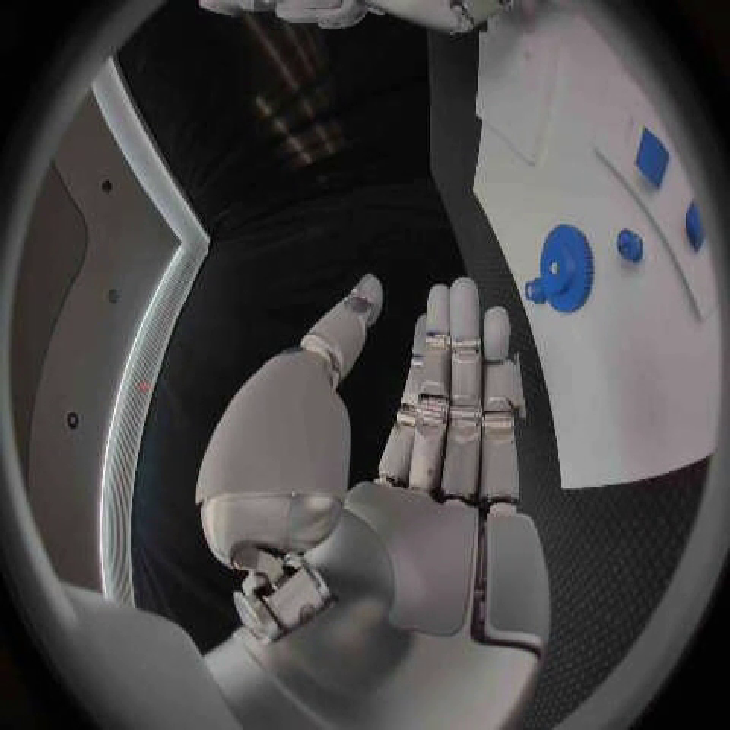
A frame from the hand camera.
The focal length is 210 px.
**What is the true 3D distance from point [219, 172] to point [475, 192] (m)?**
Roughly 1.485m in a straight line.

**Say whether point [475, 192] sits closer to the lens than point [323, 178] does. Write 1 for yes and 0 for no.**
1

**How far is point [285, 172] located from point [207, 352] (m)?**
About 0.987m, straight-line.

